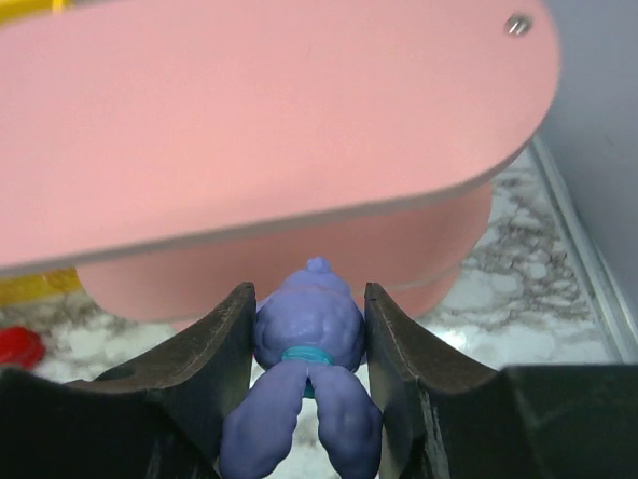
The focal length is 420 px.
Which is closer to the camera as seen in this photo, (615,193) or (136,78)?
(136,78)

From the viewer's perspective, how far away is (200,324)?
10.4 cm

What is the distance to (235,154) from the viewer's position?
224 mm

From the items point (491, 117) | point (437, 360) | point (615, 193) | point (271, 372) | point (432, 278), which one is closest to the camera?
point (437, 360)

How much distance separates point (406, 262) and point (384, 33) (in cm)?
18.8

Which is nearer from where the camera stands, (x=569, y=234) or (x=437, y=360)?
(x=437, y=360)

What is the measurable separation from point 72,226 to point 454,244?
0.916ft

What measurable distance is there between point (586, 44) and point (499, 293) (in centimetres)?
31.4

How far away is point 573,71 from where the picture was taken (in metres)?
0.522

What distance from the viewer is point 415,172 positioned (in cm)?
20.6

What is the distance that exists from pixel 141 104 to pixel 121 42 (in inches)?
1.96

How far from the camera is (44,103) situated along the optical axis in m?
0.253

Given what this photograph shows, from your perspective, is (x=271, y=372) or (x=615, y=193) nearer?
(x=271, y=372)

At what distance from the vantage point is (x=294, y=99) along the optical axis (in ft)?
0.750

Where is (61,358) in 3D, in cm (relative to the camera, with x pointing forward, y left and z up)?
(58.4, 35.2, -16.3)

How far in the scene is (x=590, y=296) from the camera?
512mm

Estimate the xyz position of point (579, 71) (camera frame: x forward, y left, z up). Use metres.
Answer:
(0.512, -0.324, 0.209)

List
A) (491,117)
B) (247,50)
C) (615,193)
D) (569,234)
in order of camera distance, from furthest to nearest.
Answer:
1. (569,234)
2. (615,193)
3. (247,50)
4. (491,117)

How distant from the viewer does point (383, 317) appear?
106 millimetres

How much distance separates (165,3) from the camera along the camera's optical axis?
10.37 inches

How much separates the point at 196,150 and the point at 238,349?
0.150 m

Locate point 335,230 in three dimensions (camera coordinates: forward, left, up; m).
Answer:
(0.377, -0.015, 0.008)

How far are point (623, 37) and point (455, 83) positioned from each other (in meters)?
0.347
